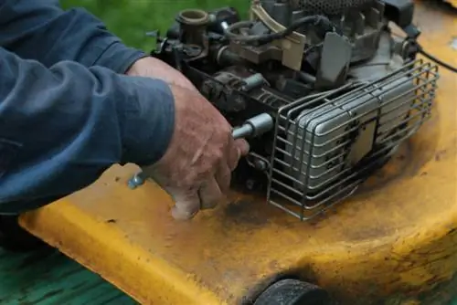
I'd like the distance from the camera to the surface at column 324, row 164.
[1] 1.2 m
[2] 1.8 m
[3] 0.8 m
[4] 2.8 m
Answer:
[1] 1.2 m
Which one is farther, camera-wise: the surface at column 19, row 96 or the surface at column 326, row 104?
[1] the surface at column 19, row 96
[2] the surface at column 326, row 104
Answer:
[2] the surface at column 326, row 104
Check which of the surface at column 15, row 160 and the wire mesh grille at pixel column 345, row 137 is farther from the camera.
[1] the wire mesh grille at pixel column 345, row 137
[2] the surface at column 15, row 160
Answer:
[1] the wire mesh grille at pixel column 345, row 137
